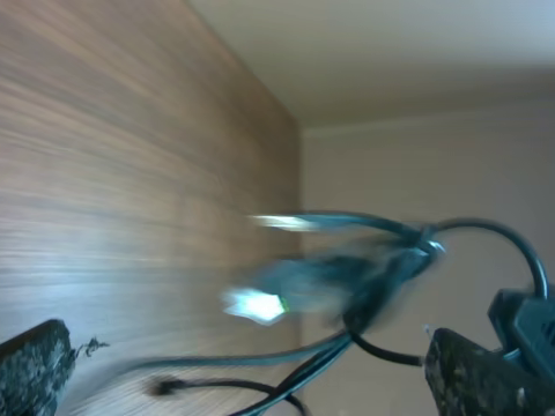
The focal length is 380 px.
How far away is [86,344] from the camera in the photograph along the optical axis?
13.81 inches

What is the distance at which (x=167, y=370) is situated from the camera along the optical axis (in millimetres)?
466

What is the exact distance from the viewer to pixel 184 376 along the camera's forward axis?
0.50 meters

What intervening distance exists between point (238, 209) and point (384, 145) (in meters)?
0.50

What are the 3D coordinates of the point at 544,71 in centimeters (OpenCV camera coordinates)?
(53.5, -27.6, 78.3)

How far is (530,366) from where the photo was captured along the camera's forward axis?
7.29 inches

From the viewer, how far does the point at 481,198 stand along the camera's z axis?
906 mm

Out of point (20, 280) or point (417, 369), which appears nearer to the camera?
point (20, 280)

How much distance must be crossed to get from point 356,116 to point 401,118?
0.380 feet

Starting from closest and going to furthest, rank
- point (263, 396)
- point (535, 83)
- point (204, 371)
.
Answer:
point (204, 371) → point (263, 396) → point (535, 83)

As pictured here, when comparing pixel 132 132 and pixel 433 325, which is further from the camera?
pixel 433 325

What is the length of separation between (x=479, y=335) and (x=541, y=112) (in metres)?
0.53

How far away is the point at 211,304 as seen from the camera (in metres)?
0.58

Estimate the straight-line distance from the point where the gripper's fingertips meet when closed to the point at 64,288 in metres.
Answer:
0.31

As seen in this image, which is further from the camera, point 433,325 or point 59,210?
point 433,325

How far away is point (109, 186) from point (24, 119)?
0.11 meters

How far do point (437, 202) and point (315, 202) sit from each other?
0.30 meters

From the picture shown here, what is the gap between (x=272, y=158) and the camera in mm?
848

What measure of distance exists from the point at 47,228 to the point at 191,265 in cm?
23.4

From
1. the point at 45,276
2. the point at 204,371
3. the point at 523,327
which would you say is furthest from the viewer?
the point at 204,371

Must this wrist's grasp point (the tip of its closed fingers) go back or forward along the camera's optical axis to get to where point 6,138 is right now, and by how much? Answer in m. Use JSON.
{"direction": "forward", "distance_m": 0.192}

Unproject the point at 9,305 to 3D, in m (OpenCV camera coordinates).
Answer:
(-0.214, 0.078, 0.283)

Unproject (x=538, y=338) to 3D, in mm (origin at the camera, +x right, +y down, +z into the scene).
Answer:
(122, 61, 181)

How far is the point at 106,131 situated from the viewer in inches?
15.29

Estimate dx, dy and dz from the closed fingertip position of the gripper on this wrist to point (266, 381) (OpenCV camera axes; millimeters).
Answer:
(-17, 325, 674)

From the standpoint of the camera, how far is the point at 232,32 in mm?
630

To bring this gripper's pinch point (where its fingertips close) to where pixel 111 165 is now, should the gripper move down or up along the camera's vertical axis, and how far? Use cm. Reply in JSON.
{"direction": "up", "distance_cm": 8.0}
